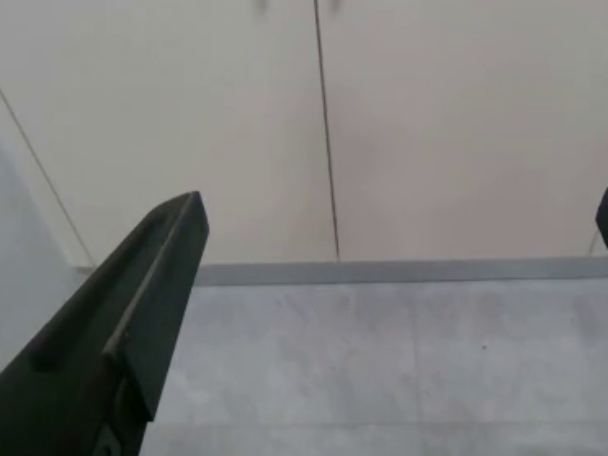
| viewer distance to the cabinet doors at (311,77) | 0.63 meters |
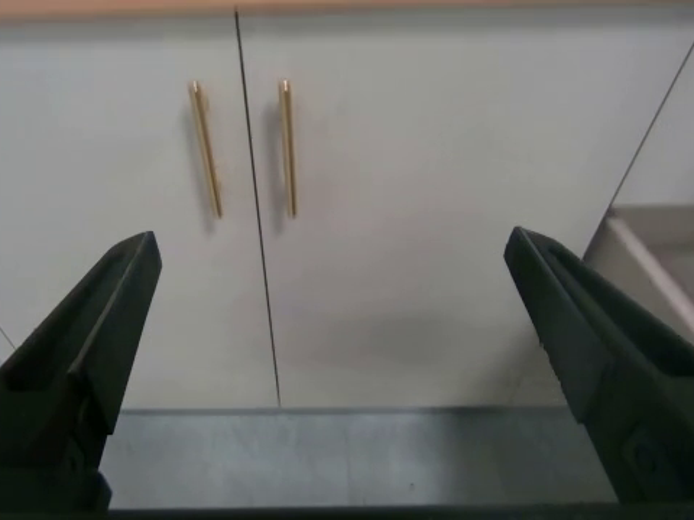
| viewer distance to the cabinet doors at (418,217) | 0.54 meters |
